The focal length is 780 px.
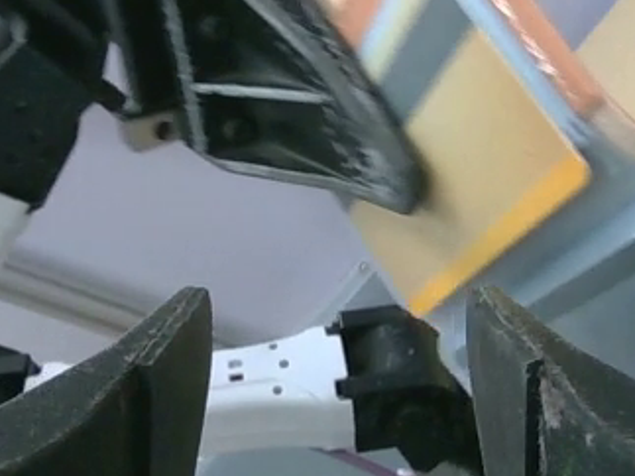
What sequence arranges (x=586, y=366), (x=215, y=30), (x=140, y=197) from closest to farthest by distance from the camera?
(x=586, y=366), (x=215, y=30), (x=140, y=197)

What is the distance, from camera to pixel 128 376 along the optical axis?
10.0cm

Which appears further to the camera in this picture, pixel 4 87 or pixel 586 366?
pixel 4 87

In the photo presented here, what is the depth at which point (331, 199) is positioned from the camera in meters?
0.767

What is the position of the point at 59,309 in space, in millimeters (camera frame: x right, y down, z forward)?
(-250, 70, 761)

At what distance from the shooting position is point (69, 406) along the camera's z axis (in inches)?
3.58

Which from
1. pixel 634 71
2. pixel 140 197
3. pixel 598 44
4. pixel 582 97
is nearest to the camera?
pixel 582 97

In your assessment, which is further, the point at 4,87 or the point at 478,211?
the point at 4,87

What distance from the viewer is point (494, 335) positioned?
119 mm

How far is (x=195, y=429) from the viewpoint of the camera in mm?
129

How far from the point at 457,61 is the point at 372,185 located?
4.0 centimetres

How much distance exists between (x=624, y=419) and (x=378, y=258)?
0.126m

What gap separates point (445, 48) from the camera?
0.152m

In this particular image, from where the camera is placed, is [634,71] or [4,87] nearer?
[4,87]

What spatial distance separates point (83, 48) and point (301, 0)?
15.2 cm

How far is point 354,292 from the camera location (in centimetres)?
80.7

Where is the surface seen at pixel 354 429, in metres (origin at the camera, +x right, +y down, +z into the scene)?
(0.023, 0.115, 0.466)

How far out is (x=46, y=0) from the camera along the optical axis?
11.44 inches

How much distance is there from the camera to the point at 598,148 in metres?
0.132

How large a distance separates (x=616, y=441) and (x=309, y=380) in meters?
0.401

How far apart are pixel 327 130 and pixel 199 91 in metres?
0.046

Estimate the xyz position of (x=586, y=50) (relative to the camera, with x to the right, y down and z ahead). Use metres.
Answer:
(0.226, -0.158, 0.635)

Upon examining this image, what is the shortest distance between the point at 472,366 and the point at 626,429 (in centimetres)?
6.2
